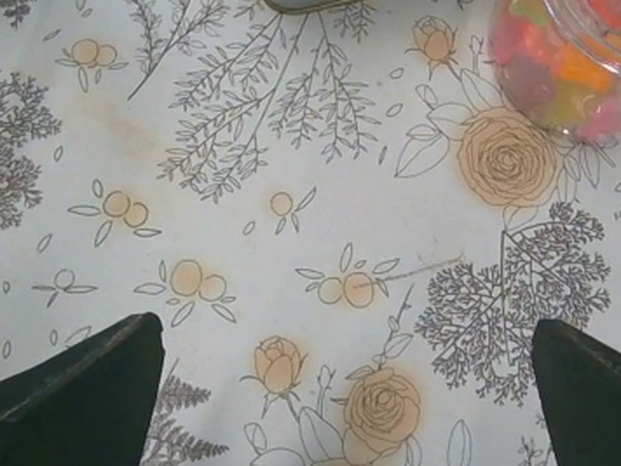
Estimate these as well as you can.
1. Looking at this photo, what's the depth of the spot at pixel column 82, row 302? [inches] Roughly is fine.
9 inches
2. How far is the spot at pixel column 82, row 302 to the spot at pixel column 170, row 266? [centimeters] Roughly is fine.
3 centimeters
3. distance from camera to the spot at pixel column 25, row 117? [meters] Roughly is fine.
0.25 meters
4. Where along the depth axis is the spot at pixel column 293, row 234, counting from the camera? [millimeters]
250 millimeters
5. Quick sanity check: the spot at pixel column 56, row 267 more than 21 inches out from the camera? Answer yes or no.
no
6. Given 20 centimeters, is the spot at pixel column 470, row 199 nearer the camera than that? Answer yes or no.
no
